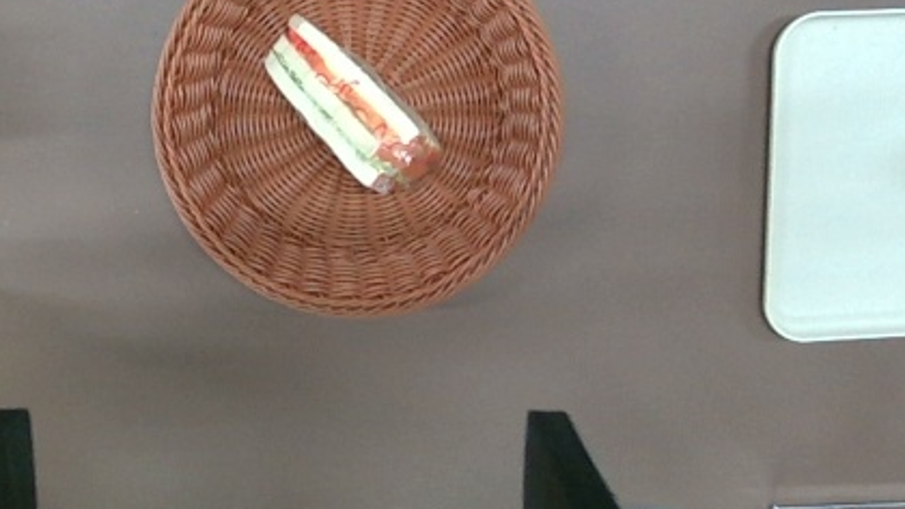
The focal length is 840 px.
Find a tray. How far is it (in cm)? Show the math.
Position in the image: (895, 236)
Opposite edges: (897, 9), (897, 335)
Apparent size = 335 - 9 = 326 px
Physical size ~ 25.4 cm
Distance from the camera = focal length * physical size / apparent size = 840 * 25.4 / 326 = 65.4 cm
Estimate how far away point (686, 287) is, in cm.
65.0
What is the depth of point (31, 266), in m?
0.638
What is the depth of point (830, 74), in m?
0.622
